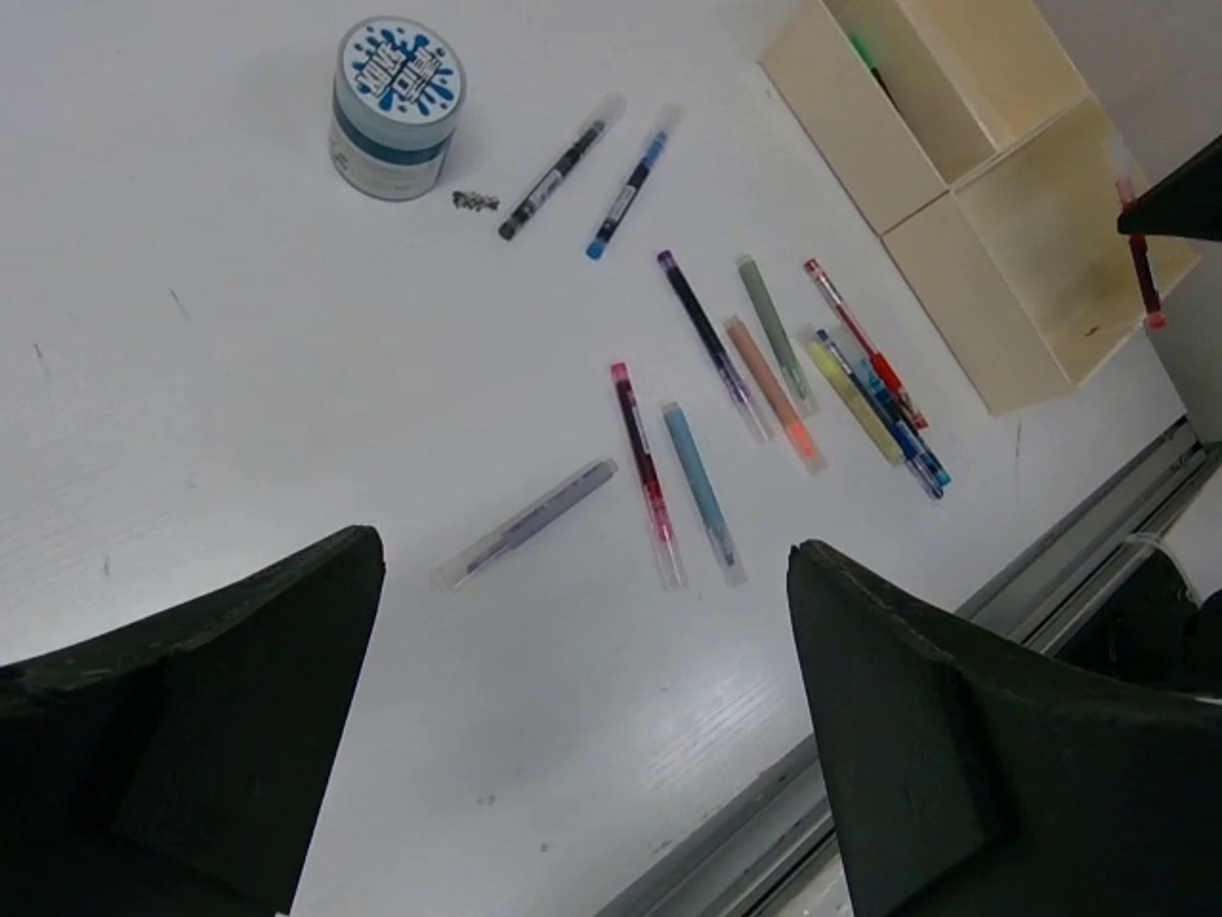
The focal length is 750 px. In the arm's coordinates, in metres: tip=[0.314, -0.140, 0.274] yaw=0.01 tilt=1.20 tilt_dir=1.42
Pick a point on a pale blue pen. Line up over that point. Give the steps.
Pale blue pen: pixel (699, 488)
Spot straight below the gripper: (404, 627)
Offset right in the image ≈ 0.169 m
Offset up in the image ≈ 0.089 m
Image right, in the arm's axes = (cos(yaw), sin(yaw)) = (cos(0.01), sin(0.01)) = (1.000, 0.010)
Image up, in the arm's axes = (-sin(yaw), cos(yaw)) = (-0.010, 1.000)
Move = offset right × image right + offset up × image up = 0.169 × (1.000, 0.010) + 0.089 × (-0.010, 1.000) = (0.168, 0.091) m
Goal = tip + move = (0.314, -0.140) + (0.168, 0.091) = (0.482, -0.049) m
Distance to move = √(0.168² + 0.091²) = 0.191 m
Already lined up (within 0.02 m)? 0.191 ≥ 0.02, so no
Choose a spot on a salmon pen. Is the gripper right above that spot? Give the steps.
Salmon pen: pixel (770, 396)
Spot straight below the gripper: (404, 627)
Offset right in the image ≈ 0.224 m
Offset up in the image ≈ 0.158 m
Image right, in the arm's axes = (cos(yaw), sin(yaw)) = (cos(0.01), sin(0.01)) = (1.000, 0.010)
Image up, in the arm's axes = (-sin(yaw), cos(yaw)) = (-0.010, 1.000)
Move = offset right × image right + offset up × image up = 0.224 × (1.000, 0.010) + 0.158 × (-0.010, 1.000) = (0.222, 0.160) m
Goal = tip + move = (0.314, -0.140) + (0.222, 0.160) = (0.536, 0.020) m
Distance to move = √(0.222² + 0.160²) = 0.274 m
Lined up (within 0.02 m)? 0.274 ≥ 0.02, so no
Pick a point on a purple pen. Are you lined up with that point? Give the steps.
Purple pen: pixel (699, 323)
Spot straight below the gripper: (404, 627)
Offset right in the image ≈ 0.170 m
Offset up in the image ≈ 0.199 m
Image right, in the arm's axes = (cos(yaw), sin(yaw)) = (cos(0.01), sin(0.01)) = (1.000, 0.010)
Image up, in the arm's axes = (-sin(yaw), cos(yaw)) = (-0.010, 1.000)
Move = offset right × image right + offset up × image up = 0.170 × (1.000, 0.010) + 0.199 × (-0.010, 1.000) = (0.168, 0.201) m
Goal = tip + move = (0.314, -0.140) + (0.168, 0.201) = (0.482, 0.061) m
Distance to move = √(0.168² + 0.201²) = 0.262 m
Lined up (within 0.02 m)? 0.262 ≥ 0.02, so no
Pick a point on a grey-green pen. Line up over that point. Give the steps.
Grey-green pen: pixel (774, 335)
Spot straight below the gripper: (404, 627)
Offset right in the image ≈ 0.228 m
Offset up in the image ≈ 0.202 m
Image right, in the arm's axes = (cos(yaw), sin(yaw)) = (cos(0.01), sin(0.01)) = (1.000, 0.010)
Image up, in the arm's axes = (-sin(yaw), cos(yaw)) = (-0.010, 1.000)
Move = offset right × image right + offset up × image up = 0.228 × (1.000, 0.010) + 0.202 × (-0.010, 1.000) = (0.226, 0.204) m
Goal = tip + move = (0.314, -0.140) + (0.226, 0.204) = (0.540, 0.064) m
Distance to move = √(0.226² + 0.204²) = 0.304 m
Already lined up (within 0.02 m)? 0.304 ≥ 0.02, so no
